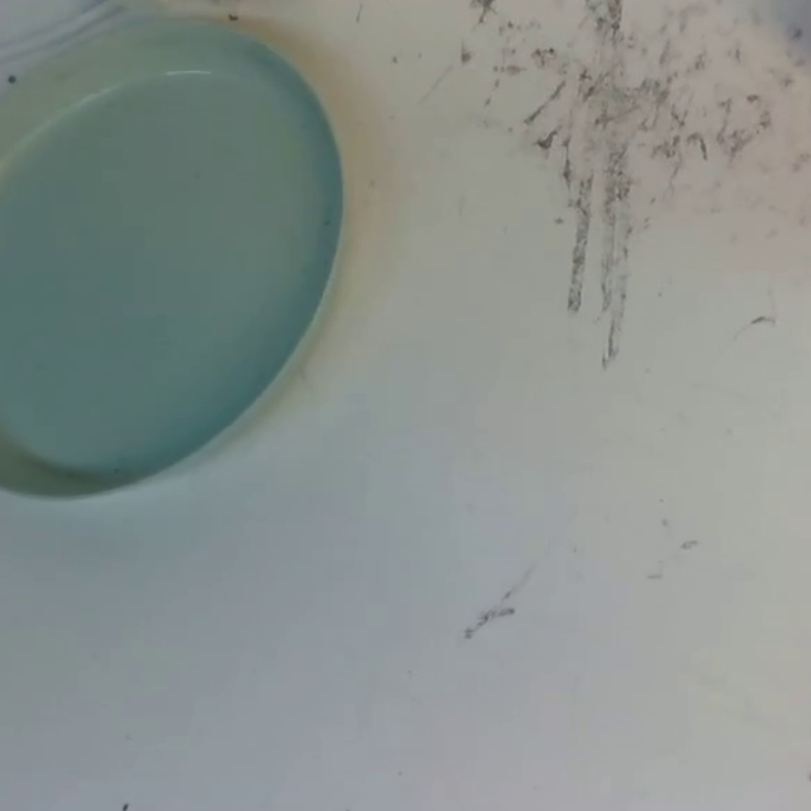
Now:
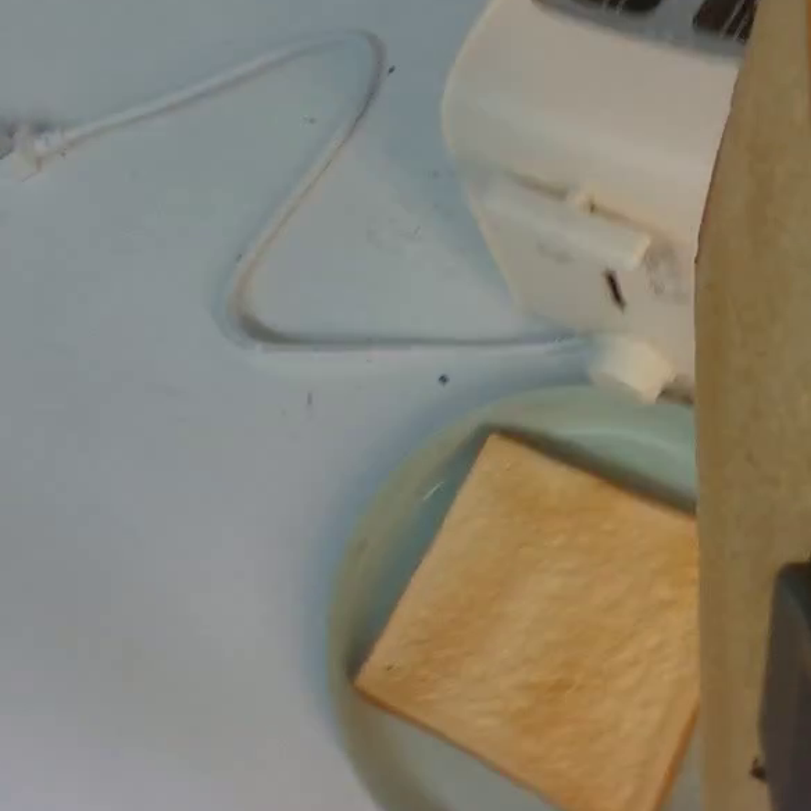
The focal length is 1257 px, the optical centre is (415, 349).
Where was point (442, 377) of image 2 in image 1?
[9, 77]
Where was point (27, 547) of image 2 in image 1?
out of view
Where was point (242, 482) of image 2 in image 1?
out of view
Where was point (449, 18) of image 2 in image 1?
out of view
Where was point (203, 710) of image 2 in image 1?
out of view
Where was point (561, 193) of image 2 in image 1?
out of view
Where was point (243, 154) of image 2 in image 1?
out of view
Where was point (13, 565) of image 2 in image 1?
out of view
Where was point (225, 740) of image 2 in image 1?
out of view
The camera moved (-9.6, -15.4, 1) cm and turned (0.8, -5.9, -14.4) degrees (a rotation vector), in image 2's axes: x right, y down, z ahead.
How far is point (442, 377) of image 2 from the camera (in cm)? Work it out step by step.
In image 1: (9, 77)
Lens distortion: small
Corrected for the turn = (9, 77) rotated by (-0.8, 5.9, 14.4) degrees = (223, 28)
Shift in y = 28 - 377 = -349 px
Pixels from centre = 28 - 349 = -321 px
Depth = (focal length * move down - pixels from centre * move ahead) / shift = (1257 * (-15.4) - (-321) * 1) / (-349) = (-19357.8 - (-321)) / (-349) = -19036.8 / (-349) = 54.5 cm
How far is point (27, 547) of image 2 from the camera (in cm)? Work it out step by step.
In image 1: out of view, so can't triangulate
Depth by eye ~ 58.5 cm
